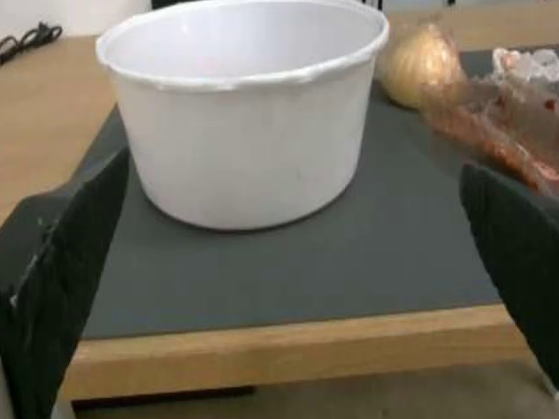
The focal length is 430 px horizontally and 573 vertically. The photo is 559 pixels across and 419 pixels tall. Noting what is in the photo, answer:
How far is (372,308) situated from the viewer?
0.857 feet

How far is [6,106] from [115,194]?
519 millimetres

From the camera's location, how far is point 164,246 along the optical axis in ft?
1.020

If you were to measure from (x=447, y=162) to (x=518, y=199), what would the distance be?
0.956 feet

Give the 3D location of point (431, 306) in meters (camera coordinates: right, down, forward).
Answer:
(0.089, 0.042, 0.259)

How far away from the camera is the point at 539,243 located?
0.092m

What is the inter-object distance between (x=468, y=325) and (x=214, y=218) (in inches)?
6.67

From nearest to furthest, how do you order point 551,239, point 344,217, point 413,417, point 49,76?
point 551,239
point 344,217
point 49,76
point 413,417

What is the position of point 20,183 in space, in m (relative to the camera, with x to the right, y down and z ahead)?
(-0.240, -0.018, 0.385)

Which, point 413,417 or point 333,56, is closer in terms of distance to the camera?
point 333,56

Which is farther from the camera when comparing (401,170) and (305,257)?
(401,170)

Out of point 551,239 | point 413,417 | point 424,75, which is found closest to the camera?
point 551,239

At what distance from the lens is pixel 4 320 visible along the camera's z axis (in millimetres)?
73

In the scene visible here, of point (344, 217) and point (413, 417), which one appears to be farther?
point (413, 417)

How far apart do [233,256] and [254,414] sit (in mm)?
973

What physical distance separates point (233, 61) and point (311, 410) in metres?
0.921

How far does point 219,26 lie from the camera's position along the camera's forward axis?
0.437m

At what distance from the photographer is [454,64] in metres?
0.446

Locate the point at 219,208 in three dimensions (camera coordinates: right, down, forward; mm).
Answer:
(-42, -1, 302)

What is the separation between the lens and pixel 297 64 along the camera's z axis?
0.425 meters

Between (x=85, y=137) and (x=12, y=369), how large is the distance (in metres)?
0.418

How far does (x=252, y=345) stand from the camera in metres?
0.254

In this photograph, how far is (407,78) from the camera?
449 mm
